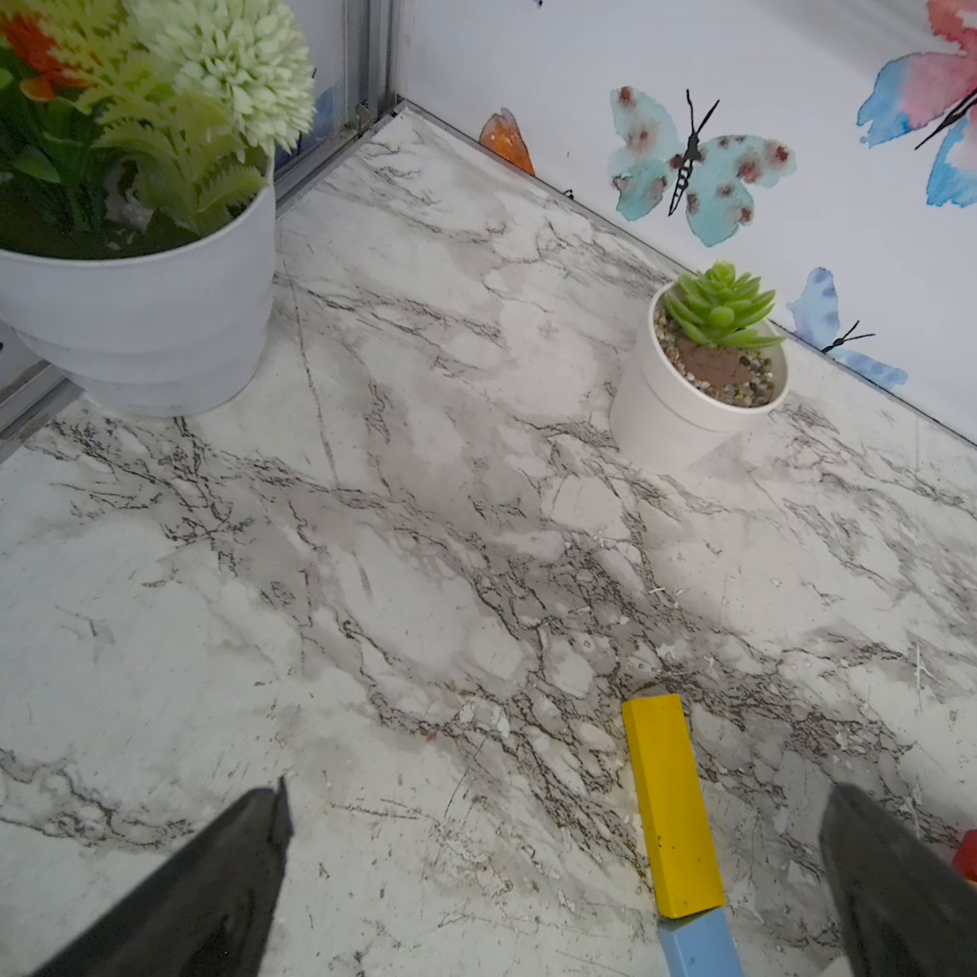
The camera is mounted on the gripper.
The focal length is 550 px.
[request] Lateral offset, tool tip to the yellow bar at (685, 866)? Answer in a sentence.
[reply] Relative to the jaws, the side-to-side position of the yellow bar at (685, 866) is 67 millimetres to the right.
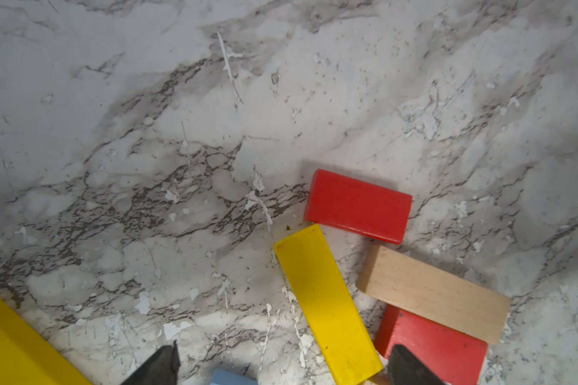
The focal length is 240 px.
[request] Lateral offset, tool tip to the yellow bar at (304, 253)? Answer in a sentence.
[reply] Relative to the jaws, the side-to-side position of the yellow bar at (304, 253) is 16 millimetres to the right.
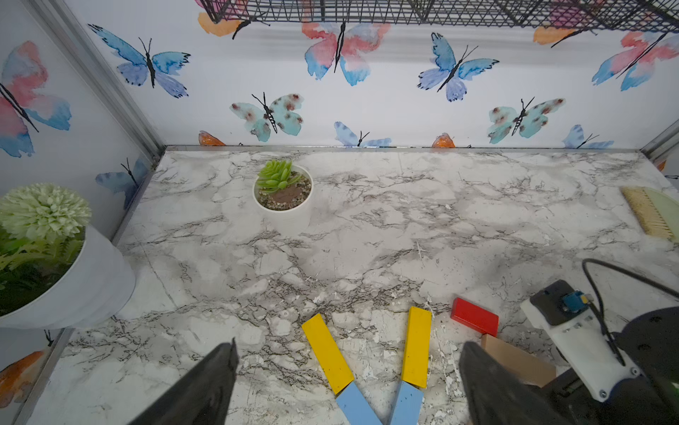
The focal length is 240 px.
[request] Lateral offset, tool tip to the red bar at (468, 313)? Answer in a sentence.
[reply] Relative to the jaws, the side-to-side position of the red bar at (468, 313) is 183 millimetres to the right.
